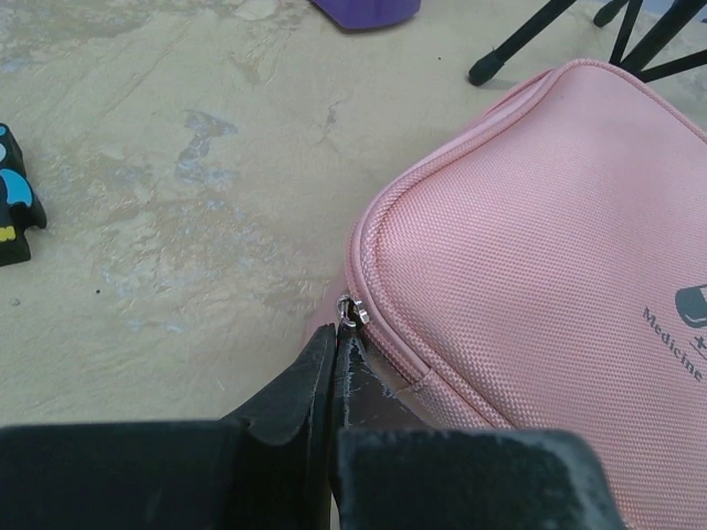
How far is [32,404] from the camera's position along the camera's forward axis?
0.170 m

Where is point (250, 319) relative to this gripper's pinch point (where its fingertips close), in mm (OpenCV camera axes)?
(-46, 1, 63)

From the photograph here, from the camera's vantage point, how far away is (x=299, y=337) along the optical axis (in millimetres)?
215

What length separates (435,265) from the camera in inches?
5.66

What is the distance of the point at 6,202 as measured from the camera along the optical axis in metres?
0.187

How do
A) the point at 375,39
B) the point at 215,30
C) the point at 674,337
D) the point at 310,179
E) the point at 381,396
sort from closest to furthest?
1. the point at 381,396
2. the point at 674,337
3. the point at 310,179
4. the point at 215,30
5. the point at 375,39

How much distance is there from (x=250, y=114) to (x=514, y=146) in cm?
17.1

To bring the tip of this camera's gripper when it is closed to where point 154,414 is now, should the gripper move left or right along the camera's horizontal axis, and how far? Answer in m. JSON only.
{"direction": "left", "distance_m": 0.079}

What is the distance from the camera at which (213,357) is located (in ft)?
0.650

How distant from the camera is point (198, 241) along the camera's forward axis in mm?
224

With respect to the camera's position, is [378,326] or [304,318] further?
[304,318]

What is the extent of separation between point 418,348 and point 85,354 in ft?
0.477

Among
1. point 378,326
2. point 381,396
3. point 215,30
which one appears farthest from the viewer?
point 215,30

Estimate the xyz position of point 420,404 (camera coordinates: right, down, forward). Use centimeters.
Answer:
(2.0, 4.5, 14.1)

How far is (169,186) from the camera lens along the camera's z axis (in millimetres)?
235

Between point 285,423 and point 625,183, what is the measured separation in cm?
19.7

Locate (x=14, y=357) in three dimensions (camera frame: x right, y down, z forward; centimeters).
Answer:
(-14.3, 3.7, 17.6)

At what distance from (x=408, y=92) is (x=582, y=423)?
10.65 inches

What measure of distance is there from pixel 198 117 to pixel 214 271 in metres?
0.108

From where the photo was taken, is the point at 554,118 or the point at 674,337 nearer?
the point at 674,337

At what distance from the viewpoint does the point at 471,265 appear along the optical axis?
14.8cm

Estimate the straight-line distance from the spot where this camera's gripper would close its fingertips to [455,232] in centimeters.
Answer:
5.6

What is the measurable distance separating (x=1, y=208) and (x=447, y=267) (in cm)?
19.2

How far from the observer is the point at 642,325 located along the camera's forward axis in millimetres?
168

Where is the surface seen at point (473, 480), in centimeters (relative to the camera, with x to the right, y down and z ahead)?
(0.8, 1.5, 3.0)

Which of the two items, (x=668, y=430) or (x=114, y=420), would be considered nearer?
(x=668, y=430)

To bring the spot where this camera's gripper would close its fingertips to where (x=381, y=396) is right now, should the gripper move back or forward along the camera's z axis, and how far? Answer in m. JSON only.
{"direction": "back", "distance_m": 0.060}
